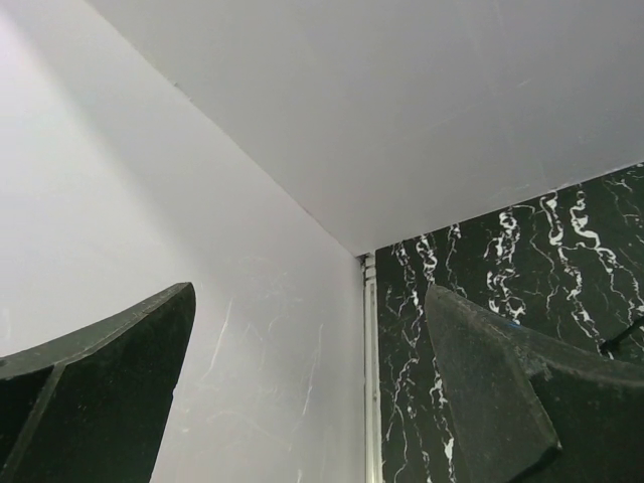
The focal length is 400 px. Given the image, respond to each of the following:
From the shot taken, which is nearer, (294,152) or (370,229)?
(294,152)

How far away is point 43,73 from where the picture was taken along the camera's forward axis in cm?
40.8

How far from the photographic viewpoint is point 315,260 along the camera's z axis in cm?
75.3

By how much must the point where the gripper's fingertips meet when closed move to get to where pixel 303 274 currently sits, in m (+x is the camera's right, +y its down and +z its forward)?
(-0.018, 0.034, 0.554)

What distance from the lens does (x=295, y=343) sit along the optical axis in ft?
2.043

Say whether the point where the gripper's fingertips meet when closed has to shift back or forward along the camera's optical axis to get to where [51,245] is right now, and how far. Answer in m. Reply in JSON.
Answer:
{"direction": "forward", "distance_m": 0.214}

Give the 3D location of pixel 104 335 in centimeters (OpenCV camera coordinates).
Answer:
(-4.9, 2.1, 9.2)

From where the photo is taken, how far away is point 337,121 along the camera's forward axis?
0.624m

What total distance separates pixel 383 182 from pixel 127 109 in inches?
16.96

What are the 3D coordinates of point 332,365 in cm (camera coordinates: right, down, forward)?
(3.2, 21.3, 69.2)

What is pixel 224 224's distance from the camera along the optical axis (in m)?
0.570

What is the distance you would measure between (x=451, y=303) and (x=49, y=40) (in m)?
0.510

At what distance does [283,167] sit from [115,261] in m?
0.366

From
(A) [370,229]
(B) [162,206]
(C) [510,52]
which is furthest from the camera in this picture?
(A) [370,229]

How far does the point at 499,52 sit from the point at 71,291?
0.587 m

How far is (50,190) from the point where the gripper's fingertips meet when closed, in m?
0.348

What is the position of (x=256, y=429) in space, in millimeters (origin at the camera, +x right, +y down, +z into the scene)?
(-75, 236, 503)

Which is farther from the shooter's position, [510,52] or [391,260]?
[391,260]

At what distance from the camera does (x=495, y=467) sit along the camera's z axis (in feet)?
0.307

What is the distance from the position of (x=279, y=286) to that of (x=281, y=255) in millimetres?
58

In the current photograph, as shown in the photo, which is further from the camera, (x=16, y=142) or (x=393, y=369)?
(x=393, y=369)

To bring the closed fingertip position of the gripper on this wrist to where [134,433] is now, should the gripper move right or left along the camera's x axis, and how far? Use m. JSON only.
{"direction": "left", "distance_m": 0.044}

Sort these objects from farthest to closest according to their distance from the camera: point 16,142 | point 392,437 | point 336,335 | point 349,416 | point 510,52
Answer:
point 336,335, point 349,416, point 392,437, point 510,52, point 16,142

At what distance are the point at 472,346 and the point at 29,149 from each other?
43.0 cm

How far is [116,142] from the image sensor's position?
0.458 m

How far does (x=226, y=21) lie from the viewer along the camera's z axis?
0.512m

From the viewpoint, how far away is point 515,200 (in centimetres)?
72.7
